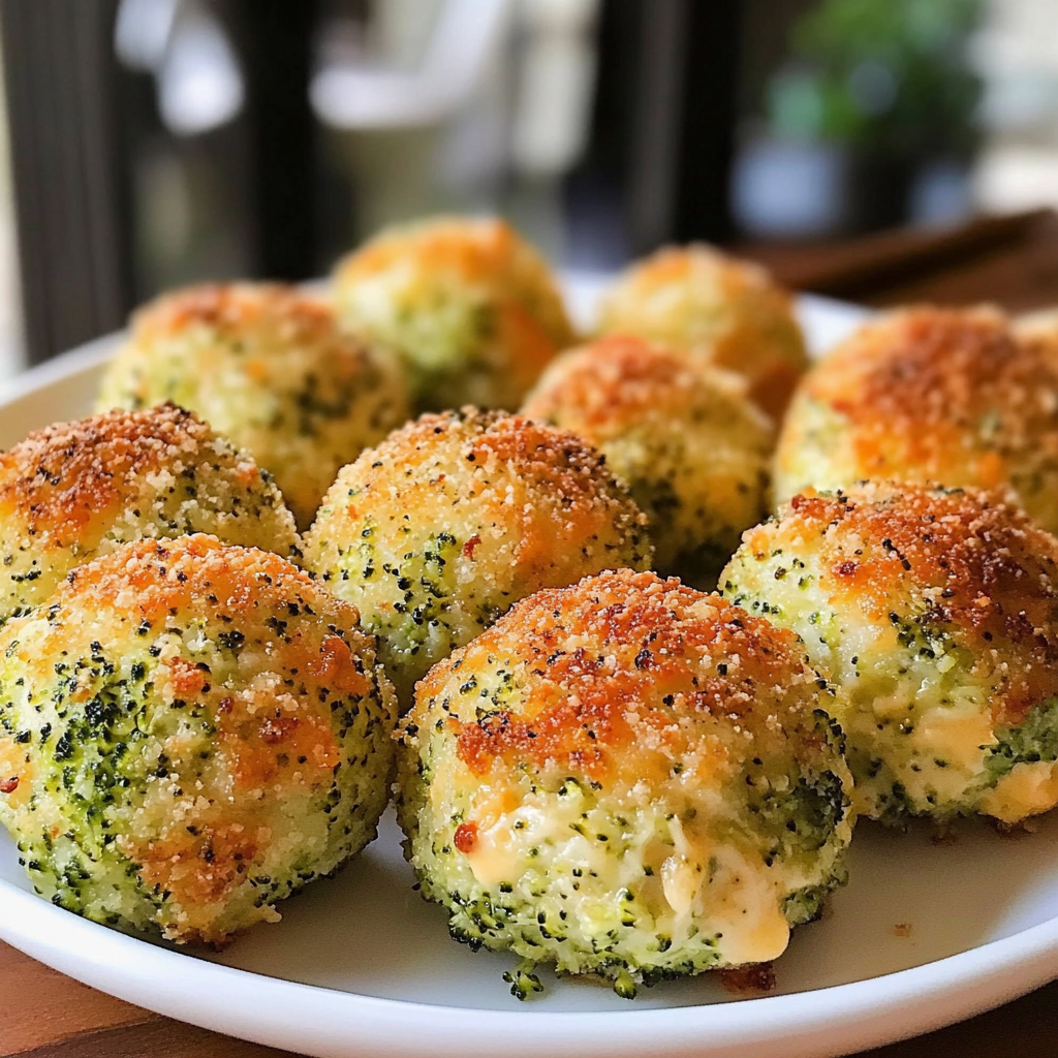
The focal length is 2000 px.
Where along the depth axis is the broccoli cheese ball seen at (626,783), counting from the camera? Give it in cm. Approximately 21.2 centimeters
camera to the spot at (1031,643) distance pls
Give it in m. Approximately 0.239 meters
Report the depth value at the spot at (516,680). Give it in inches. Approximately 8.8 inches
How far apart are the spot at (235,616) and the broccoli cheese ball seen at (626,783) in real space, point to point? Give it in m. Approximately 0.050 meters
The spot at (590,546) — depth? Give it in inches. Approximately 10.2 inches
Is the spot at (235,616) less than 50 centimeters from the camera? Yes
